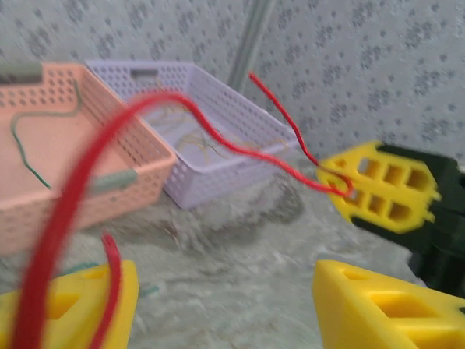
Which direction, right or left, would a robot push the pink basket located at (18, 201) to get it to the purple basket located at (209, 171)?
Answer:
right
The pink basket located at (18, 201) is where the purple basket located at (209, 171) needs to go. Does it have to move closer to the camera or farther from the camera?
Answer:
closer
